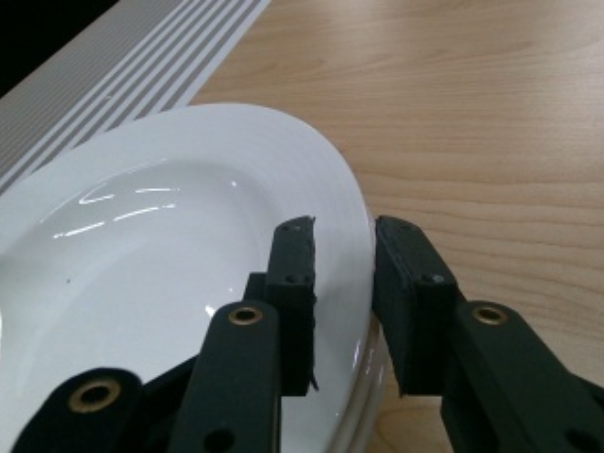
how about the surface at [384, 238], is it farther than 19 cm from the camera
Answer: nope
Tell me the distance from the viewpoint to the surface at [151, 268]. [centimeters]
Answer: Estimated at 18.4 cm.
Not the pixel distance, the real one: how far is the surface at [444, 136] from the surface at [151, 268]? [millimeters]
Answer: About 157 mm apart.
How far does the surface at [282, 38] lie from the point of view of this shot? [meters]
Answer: Its depth is about 0.344 m.
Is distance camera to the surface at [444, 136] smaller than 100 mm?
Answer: nope
